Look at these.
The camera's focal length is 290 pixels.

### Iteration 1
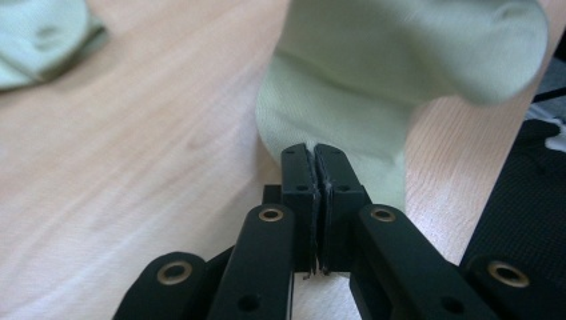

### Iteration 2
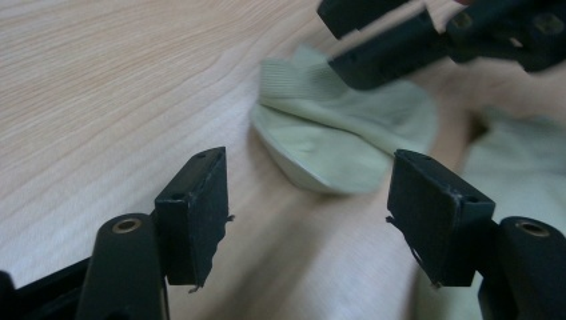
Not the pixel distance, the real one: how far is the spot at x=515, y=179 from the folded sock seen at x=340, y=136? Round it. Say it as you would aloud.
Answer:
Eleven centimetres.
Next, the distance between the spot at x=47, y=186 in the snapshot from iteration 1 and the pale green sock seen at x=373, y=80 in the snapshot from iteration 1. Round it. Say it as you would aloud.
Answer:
Fifteen centimetres.
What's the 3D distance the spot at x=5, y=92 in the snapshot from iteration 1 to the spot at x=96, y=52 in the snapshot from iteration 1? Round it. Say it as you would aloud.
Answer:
Five centimetres.
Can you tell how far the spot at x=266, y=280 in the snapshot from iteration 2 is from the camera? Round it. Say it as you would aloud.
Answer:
Twelve centimetres.
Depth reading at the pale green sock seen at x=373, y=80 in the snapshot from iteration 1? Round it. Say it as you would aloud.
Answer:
Fourteen centimetres.
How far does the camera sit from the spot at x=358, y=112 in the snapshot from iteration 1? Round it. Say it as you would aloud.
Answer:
Fifteen centimetres.
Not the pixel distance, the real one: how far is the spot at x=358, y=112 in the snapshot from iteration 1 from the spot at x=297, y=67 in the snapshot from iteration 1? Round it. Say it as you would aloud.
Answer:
Four centimetres.
